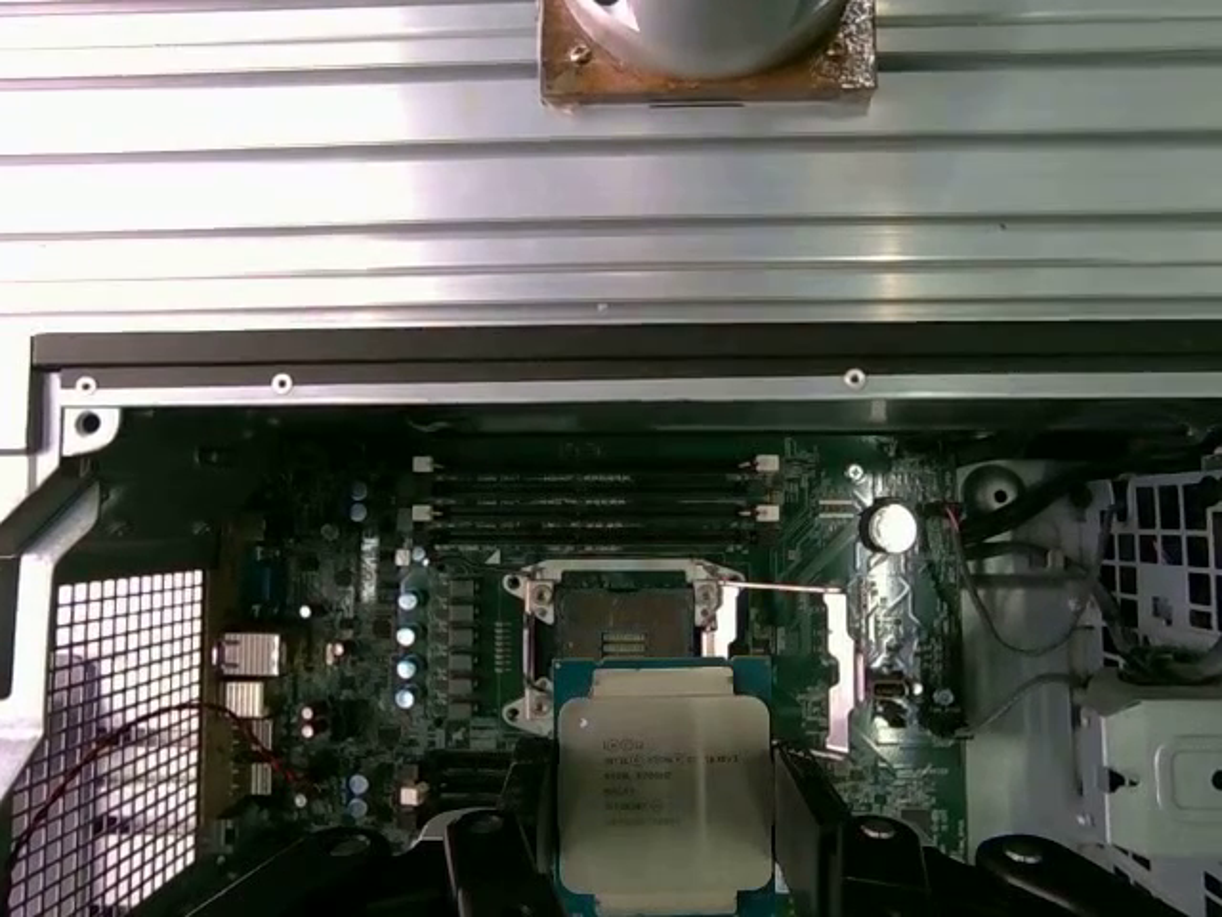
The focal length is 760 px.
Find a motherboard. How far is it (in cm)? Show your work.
Position in the image: (422, 577)
Opposite edges: (226, 633), (959, 645)
Apparent size = √((959 − 226)² + (645 − 633)²) = 733 px
Real size ≈ 30.2 cm
Distance from the camera = focal length × real size ÷ apparent size = 760 × 30.2 ÷ 733 = 31.3 cm
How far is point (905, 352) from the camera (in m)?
0.18
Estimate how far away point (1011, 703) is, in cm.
32.7
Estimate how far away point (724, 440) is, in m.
0.33
